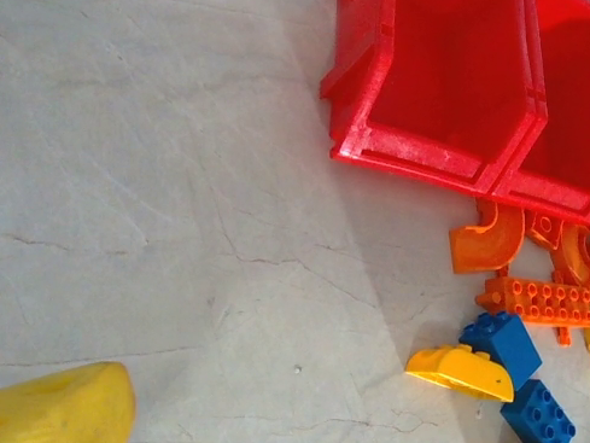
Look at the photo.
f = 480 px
(1) Tell me: right or left, which direction moves the gripper away from the yellow lego @ (x=456, y=368)?
Solution: left
(2) Is the blue brick @ (x=501, y=336) to the right of the gripper? Return a boolean.
Solution: true
